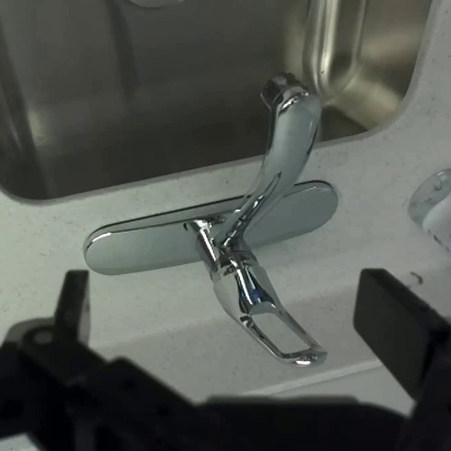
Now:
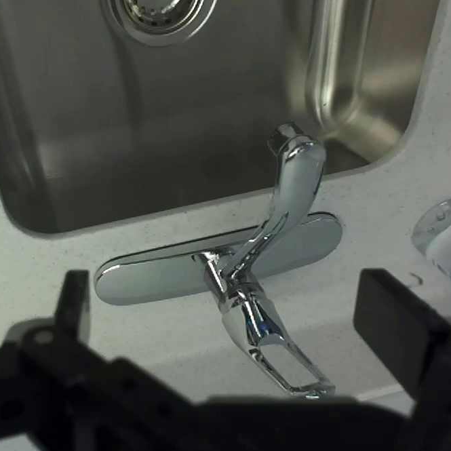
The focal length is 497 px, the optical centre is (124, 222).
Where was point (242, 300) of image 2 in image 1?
[234, 268]
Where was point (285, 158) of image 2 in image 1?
[279, 110]
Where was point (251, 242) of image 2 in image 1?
[243, 207]
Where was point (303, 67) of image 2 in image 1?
[301, 33]
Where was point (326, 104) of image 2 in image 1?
[324, 71]
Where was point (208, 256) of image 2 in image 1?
[200, 224]
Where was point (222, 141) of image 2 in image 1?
[217, 109]
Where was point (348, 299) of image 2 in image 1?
[342, 271]
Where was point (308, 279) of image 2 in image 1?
[302, 250]
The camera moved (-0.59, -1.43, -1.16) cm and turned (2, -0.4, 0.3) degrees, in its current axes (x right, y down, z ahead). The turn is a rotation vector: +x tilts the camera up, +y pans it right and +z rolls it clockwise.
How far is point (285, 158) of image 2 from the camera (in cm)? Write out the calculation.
In image 1: (279, 110)
Lens distortion: small
With the camera's turn undone = (279, 110) rotated by (-2, 0.4, -0.3) degrees = (281, 127)
Disparity in y = 127 - 158 = -31 px
Pixels from centre = 127 - 222 = -95 px
Depth = (focal length * move down - pixels from centre * move ahead) / disparity = (497 * (-1.43) - (-95) * (-1.16)) / (-31) = (-710.71 - 110.2) / (-31) = -820.91 / (-31) = 26.5 cm
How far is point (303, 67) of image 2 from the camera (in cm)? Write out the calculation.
In image 1: (301, 33)
Lens distortion: small
With the camera's turn undone = (301, 33) rotated by (-2, 0.4, -0.3) degrees = (302, 51)
Disparity in y = 51 - 67 = -16 px
Pixels from centre = 51 - 222 = -171 px
Depth = (focal length * move down - pixels from centre * move ahead) / disparity = (497 * (-1.43) - (-171) * (-1.16)) / (-16) = (-710.71 - 198.36) / (-16) = -909.07 / (-16) = 56.8 cm
